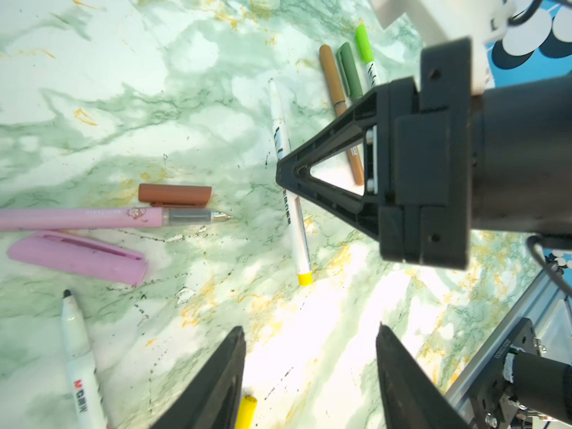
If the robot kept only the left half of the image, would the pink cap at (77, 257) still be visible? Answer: yes
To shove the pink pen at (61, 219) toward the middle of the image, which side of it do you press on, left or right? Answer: left
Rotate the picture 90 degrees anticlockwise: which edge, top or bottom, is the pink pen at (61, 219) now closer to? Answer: bottom
